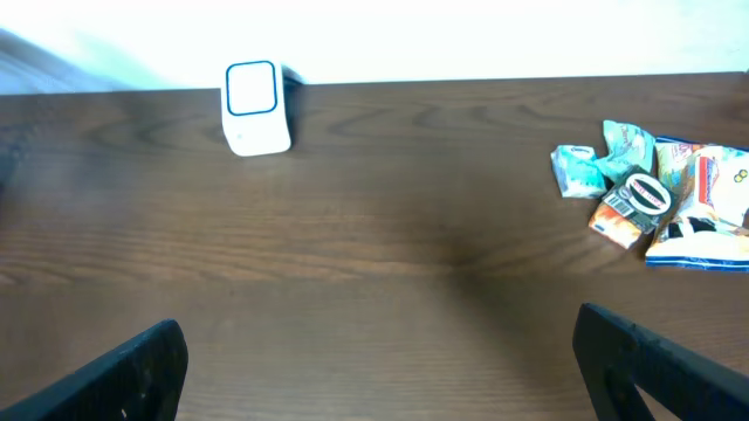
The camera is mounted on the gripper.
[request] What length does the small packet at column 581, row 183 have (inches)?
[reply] roughly 3.0 in
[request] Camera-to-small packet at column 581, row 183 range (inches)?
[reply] roughly 19.7 in
